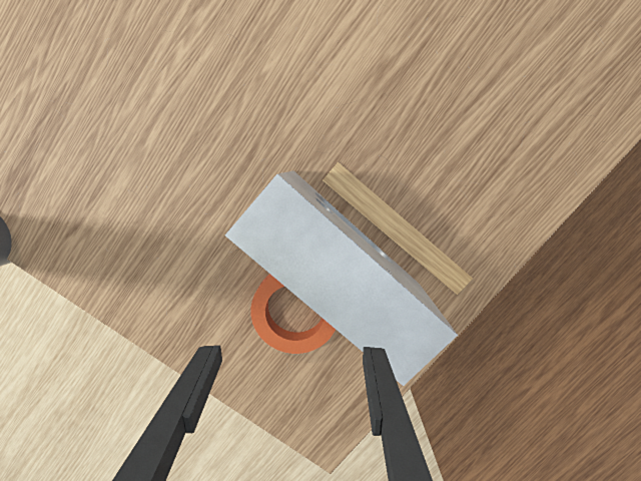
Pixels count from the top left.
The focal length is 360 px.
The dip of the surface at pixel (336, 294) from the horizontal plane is 0°.
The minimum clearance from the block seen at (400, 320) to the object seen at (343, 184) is 1.5 centimetres.
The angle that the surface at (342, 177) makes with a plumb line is 90°.
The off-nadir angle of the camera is 12°.
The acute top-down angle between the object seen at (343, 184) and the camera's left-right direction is 40°.
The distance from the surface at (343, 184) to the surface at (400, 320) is 18.7 centimetres.
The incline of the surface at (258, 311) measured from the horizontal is 0°.
